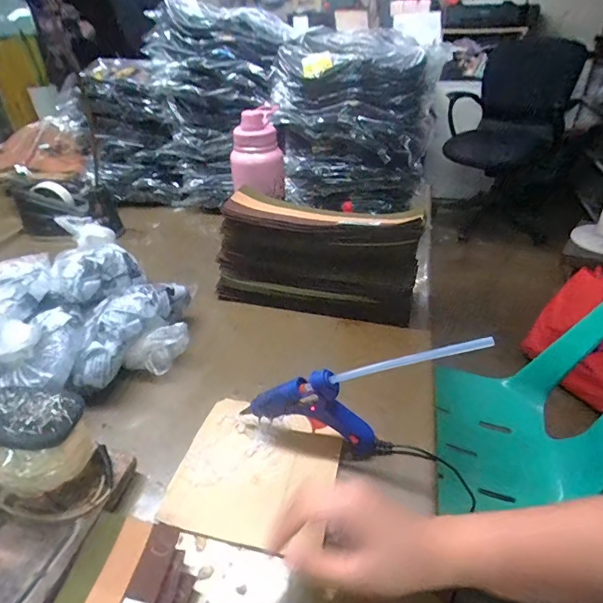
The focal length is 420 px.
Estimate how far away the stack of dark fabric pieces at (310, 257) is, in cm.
63.7
